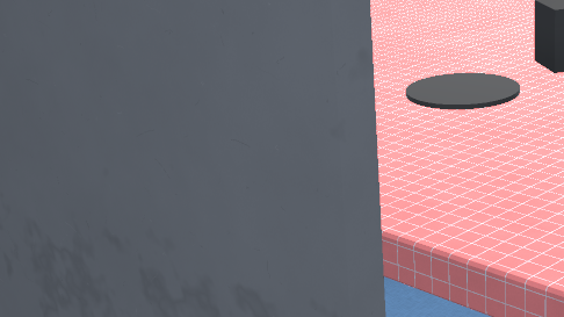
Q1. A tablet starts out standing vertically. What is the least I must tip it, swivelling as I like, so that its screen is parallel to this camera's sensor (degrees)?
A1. 19

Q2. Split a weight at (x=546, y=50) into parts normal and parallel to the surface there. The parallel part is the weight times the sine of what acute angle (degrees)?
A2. 90

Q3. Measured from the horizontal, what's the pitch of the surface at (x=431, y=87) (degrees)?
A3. 0

